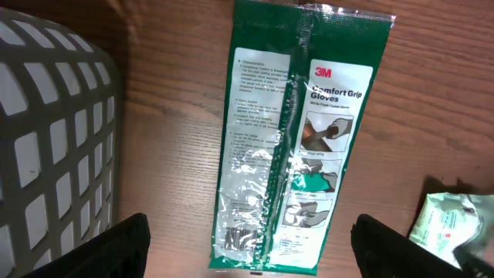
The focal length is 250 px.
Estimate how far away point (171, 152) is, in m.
0.269
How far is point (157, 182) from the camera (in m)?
0.282
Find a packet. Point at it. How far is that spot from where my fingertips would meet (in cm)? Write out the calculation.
Where the fingertips would meet: pixel (245, 228), depth ≈ 9.5 cm
Packet: pixel (307, 47), depth ≈ 22.5 cm
Forward = object depth - fingertip depth = 22.5 - 9.5 = 13.0 cm
Right of the fingertips ≈ 5.5 cm
Down from the fingertips ≈ -11.7 cm
Straight-line distance = √(forward² + right² + down²) = √(13.0² + 5.5² + (-11.7)²) = 18.3 cm
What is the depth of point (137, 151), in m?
0.268
